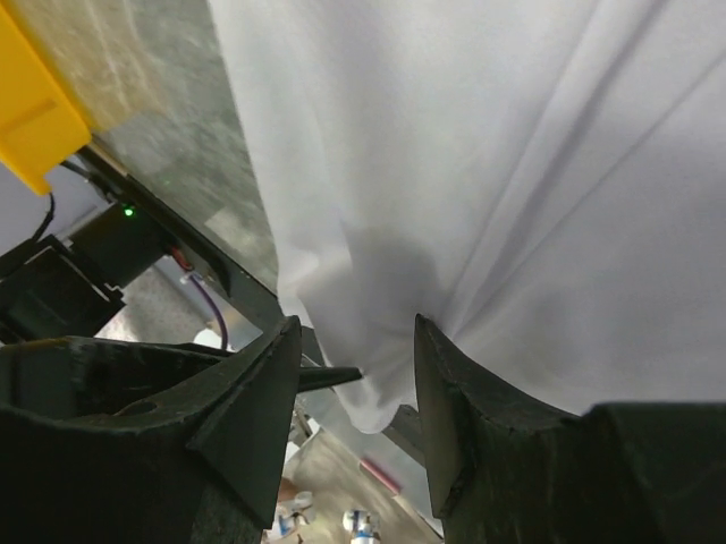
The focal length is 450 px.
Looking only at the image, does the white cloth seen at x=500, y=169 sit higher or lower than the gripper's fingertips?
Higher
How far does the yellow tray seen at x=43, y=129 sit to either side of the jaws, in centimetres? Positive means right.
-23.5
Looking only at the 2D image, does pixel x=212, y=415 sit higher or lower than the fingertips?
Lower
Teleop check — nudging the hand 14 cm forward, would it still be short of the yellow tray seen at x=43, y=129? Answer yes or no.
Yes
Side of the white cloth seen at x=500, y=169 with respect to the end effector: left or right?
right
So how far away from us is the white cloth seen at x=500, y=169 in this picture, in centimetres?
9.9
